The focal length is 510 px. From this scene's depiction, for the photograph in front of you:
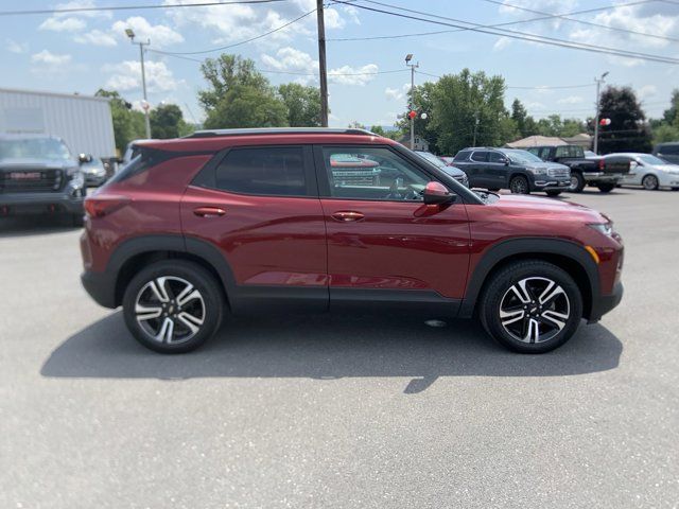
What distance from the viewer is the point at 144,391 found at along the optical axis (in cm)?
340

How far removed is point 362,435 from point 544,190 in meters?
16.3

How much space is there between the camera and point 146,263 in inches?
161

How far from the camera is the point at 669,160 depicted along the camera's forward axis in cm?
2519

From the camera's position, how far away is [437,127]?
3125 inches

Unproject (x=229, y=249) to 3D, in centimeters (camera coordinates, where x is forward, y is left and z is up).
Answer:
(386, 83, 4)

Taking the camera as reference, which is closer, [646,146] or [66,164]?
[66,164]

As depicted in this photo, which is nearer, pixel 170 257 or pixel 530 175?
pixel 170 257

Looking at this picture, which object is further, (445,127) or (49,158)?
(445,127)

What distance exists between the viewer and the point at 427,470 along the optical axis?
2576 mm

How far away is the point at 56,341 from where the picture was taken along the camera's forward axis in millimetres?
4289

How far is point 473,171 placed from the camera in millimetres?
18891

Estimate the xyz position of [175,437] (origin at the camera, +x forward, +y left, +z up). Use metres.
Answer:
(2.86, 0.91, -1.02)

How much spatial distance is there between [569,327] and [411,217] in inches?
59.1

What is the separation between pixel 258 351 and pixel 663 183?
22447mm

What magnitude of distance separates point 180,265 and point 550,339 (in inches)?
114

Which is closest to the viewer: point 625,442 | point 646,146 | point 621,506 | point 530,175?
point 621,506

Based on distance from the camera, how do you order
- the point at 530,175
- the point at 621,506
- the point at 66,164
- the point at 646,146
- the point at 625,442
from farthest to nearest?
the point at 646,146
the point at 530,175
the point at 66,164
the point at 625,442
the point at 621,506

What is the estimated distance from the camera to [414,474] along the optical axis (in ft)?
8.34

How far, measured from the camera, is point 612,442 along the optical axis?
279 centimetres

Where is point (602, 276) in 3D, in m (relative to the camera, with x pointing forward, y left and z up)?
(3.87, -1.99, -0.16)

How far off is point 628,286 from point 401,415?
13.7 feet

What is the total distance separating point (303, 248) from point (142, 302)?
1.31 meters
